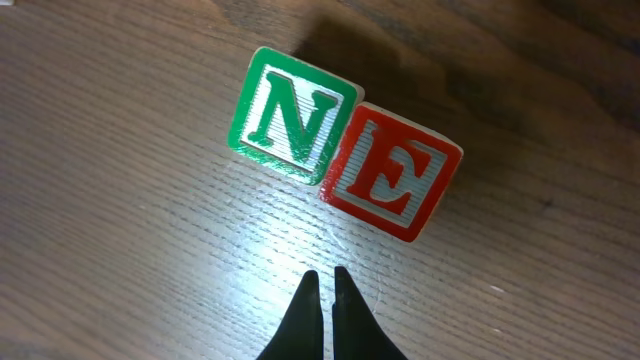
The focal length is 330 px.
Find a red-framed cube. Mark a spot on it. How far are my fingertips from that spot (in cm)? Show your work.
Where the fingertips would meet: pixel (316, 297), depth: about 9.5 cm
Red-framed cube: pixel (392, 169), depth: about 8.5 cm
Forward = object depth - fingertip depth = 8.5 - 9.5 = -1.0 cm
Right of the fingertips: about 2.0 cm
Down from the fingertips: about -3.7 cm
Straight-line distance = sqrt(forward^2 + right^2 + down^2) = sqrt((-1.0)^2 + 2.0^2 + (-3.7)^2) = 4.3 cm
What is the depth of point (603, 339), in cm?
11.5
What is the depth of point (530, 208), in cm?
10.9
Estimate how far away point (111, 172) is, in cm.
13.8
